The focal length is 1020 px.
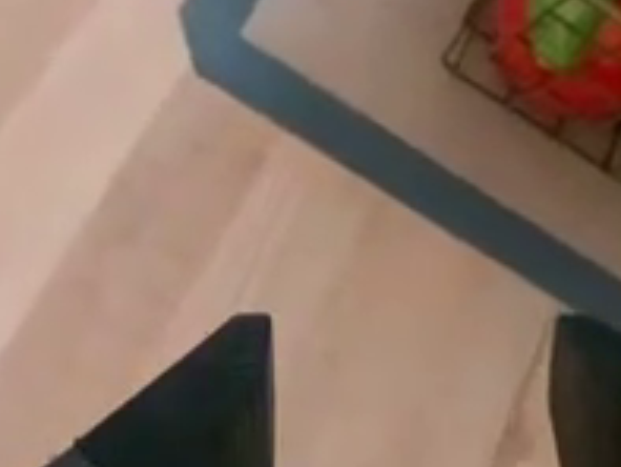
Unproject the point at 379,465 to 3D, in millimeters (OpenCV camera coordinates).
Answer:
(27, 89, 400)

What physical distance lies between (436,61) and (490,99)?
3.0cm

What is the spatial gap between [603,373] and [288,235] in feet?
1.07

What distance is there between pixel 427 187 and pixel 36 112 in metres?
0.17

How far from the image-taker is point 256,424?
0.09 m

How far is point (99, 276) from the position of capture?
15.10 inches

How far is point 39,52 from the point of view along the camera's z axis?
39.9 centimetres

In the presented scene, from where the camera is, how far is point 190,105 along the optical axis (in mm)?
414

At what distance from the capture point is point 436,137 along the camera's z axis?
448 mm

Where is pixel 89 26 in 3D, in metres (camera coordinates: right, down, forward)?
(-0.089, -0.084, 0.409)

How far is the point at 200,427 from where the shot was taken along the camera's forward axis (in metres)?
0.08

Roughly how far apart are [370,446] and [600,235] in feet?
0.49

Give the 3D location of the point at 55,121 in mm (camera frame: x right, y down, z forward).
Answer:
(-98, -44, 394)

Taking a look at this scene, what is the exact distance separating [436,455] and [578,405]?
0.32 metres

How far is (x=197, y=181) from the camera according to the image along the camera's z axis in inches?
16.00

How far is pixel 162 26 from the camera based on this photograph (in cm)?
41.9

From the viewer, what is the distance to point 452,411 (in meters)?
0.41
